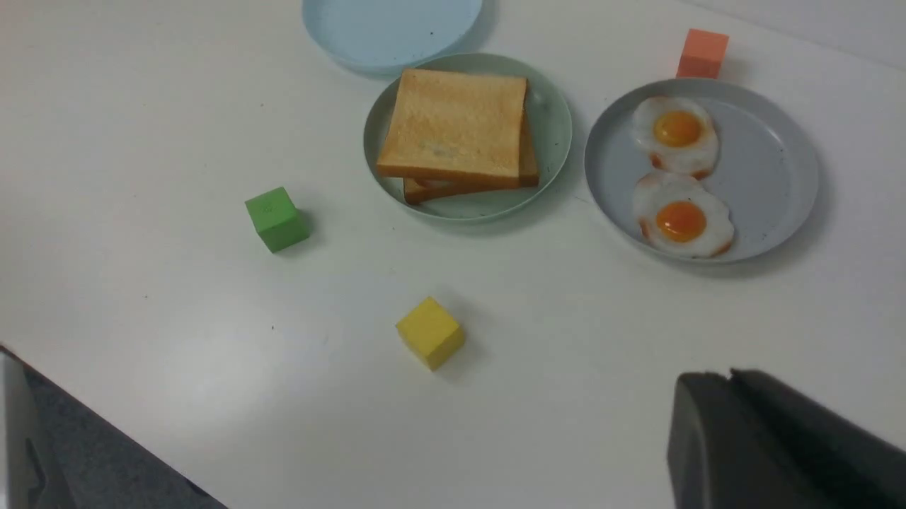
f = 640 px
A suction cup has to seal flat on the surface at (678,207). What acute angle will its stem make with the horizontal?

Around 79°.

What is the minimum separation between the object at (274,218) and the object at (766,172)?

Around 241mm.

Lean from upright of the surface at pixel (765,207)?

Around 89°.

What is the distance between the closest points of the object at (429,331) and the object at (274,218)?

Around 131mm.

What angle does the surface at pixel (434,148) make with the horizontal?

Around 4°.

